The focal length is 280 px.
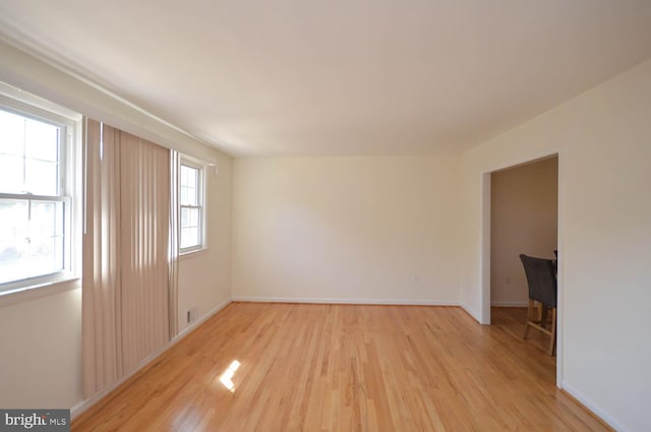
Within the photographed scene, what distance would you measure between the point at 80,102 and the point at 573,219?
3.92m

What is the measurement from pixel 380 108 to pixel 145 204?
2.46 metres

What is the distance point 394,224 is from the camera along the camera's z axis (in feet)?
15.8

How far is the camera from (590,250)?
219 cm

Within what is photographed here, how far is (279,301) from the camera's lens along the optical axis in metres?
4.90

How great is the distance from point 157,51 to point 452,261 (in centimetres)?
479

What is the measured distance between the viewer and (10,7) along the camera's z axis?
1.34 meters

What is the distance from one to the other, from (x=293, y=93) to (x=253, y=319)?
323cm

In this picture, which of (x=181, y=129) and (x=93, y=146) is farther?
(x=181, y=129)

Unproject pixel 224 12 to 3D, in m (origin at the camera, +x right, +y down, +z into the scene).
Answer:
(-0.49, -0.99, 1.34)

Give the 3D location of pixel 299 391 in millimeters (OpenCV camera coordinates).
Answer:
(-224, 1517, 2381)

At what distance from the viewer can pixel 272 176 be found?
4.95 m

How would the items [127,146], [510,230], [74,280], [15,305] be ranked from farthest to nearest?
[510,230], [127,146], [74,280], [15,305]

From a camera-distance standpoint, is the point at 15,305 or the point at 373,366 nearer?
the point at 15,305

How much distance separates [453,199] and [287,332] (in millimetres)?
3453

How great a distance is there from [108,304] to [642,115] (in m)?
4.13

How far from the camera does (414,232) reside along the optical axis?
481 centimetres

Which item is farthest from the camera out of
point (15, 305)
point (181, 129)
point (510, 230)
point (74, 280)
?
point (510, 230)

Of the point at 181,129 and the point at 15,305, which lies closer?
the point at 15,305

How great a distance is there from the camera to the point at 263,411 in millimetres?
2141

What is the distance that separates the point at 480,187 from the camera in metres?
3.98

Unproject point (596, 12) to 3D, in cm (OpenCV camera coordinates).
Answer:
(130, -98, 133)

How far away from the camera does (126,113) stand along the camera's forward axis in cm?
249
